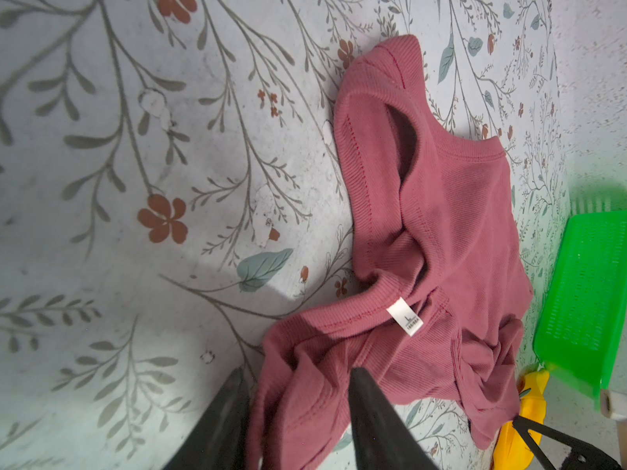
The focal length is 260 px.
How far away does point (332, 368) sit from the point where this was shot (centimetres)? Answer in a sentence.
=> It's about 13.5 centimetres away.
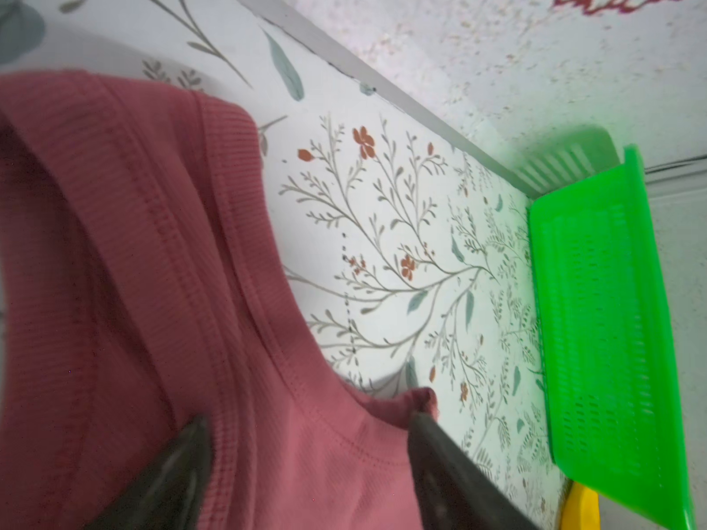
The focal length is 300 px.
How far away does point (344, 381) sit from the point where this was shot (centimetres)? Answer in a sentence.
=> It's about 14.2 centimetres away.
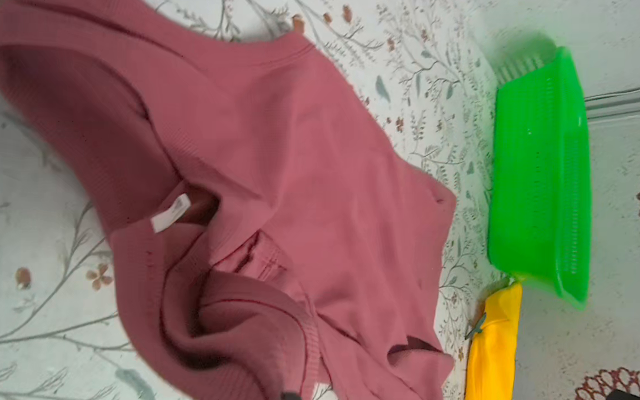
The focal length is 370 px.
How far away does point (638, 134) sit from the point where this was shot (centimetres)? Answer in a sentence.
=> It's about 77.7 centimetres away.
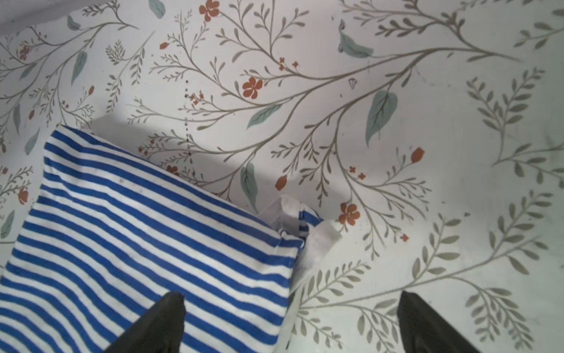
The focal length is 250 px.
How far away does point (538, 249) sit from the point where this was shot (centimetres)? Answer in a sentence.
=> It's about 12.0 centimetres away.
